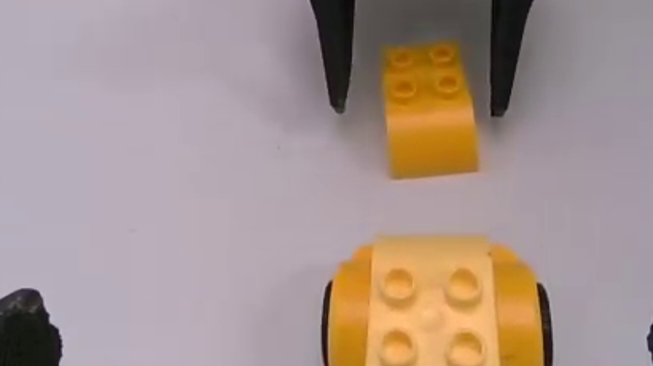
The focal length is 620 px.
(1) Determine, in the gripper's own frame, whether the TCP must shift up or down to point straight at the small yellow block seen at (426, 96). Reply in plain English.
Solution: Move down.
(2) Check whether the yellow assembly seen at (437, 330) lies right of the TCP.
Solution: yes
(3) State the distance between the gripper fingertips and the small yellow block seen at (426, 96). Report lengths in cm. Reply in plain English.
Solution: 13.8cm in a straight line.
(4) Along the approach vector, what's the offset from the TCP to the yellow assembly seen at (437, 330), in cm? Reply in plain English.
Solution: Close to 4.0cm.
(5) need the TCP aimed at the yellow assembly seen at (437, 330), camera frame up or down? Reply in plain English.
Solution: That's a move down.
